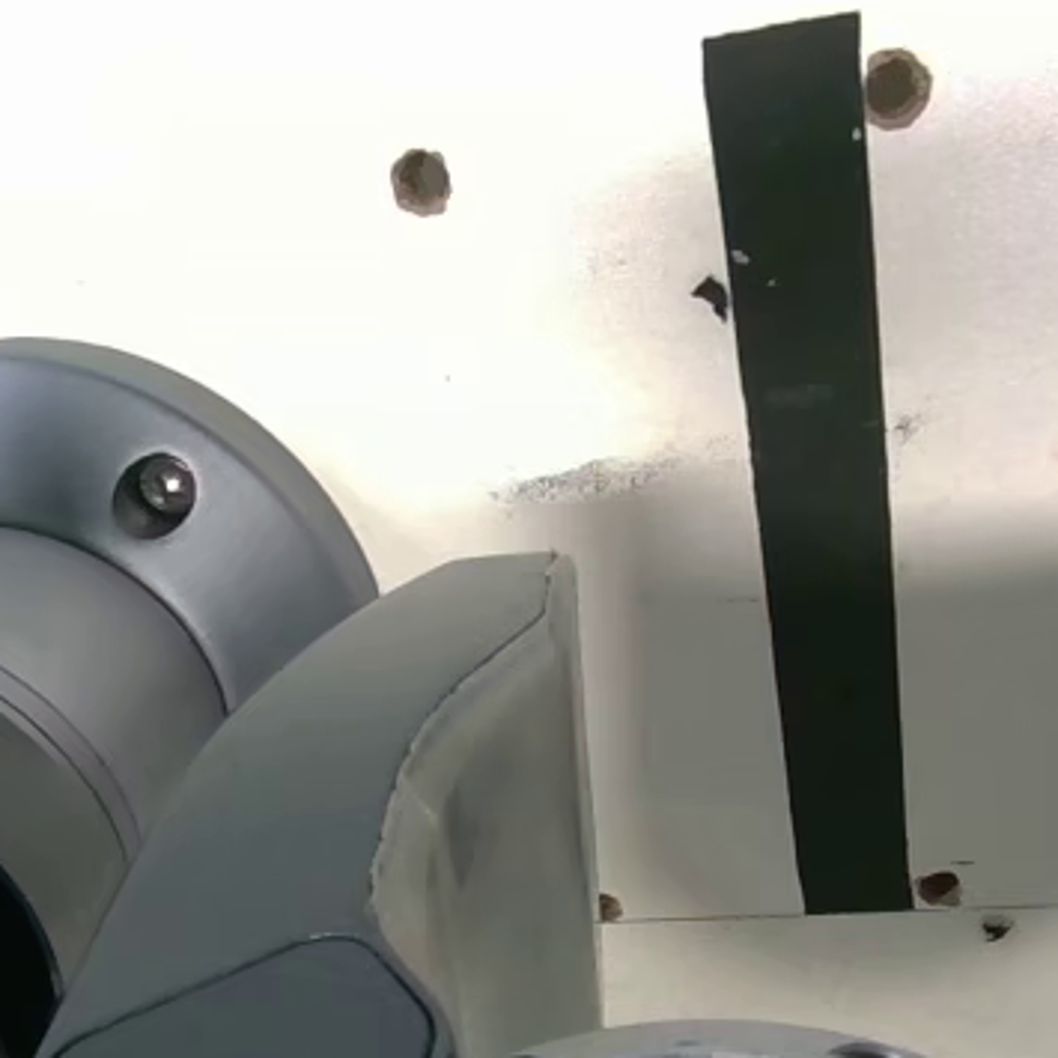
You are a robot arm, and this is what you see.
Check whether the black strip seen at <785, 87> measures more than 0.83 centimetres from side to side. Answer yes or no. yes
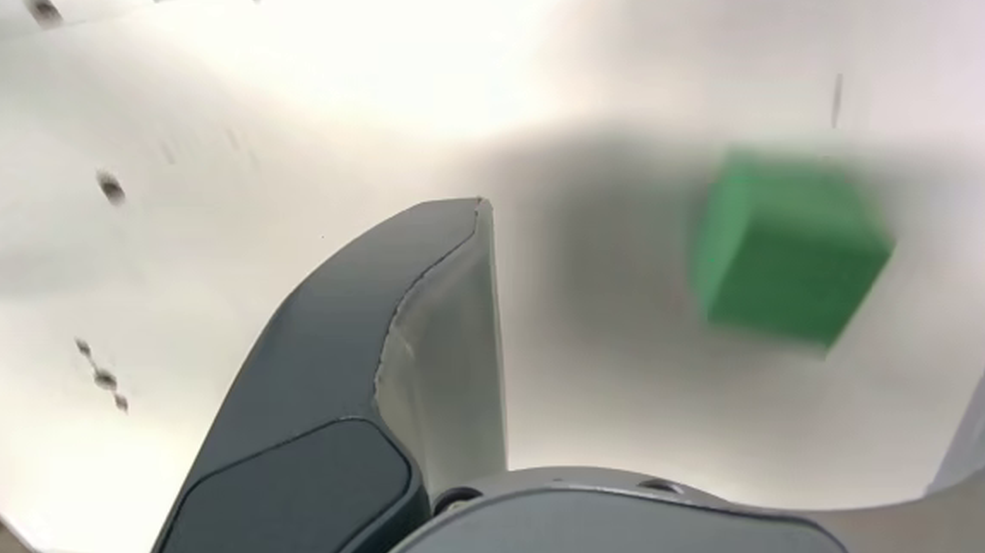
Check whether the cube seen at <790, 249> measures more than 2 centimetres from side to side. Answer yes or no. yes
